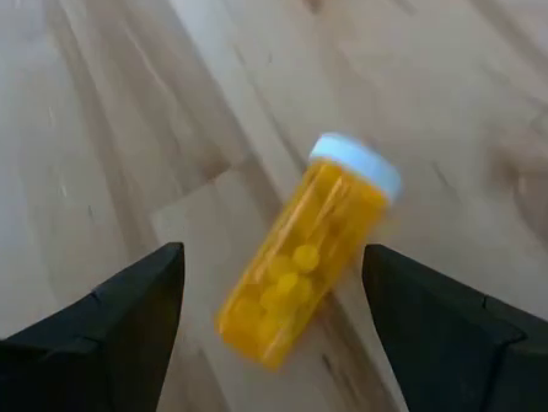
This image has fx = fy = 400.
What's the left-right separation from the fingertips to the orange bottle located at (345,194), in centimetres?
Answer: 1.6cm to the right
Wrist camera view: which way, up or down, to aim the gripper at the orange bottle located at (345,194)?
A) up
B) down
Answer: A)
